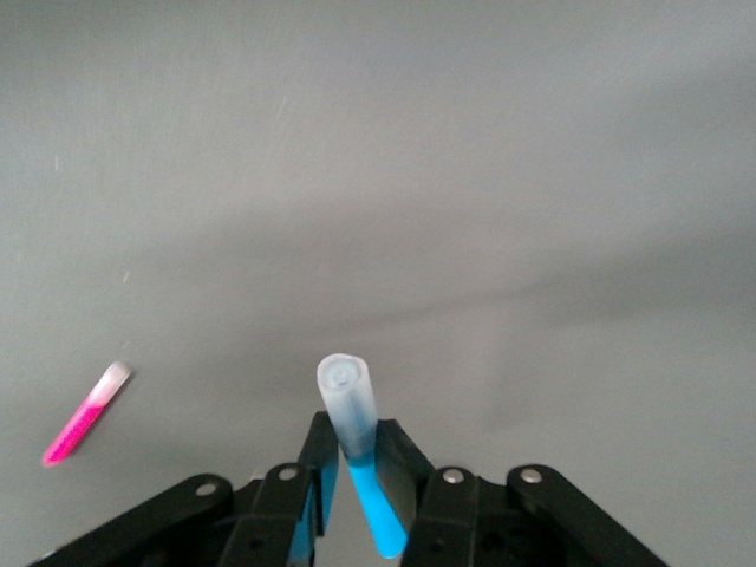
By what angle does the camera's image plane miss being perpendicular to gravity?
About 24 degrees.

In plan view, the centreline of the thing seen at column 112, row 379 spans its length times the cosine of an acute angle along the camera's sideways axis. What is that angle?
About 48 degrees.

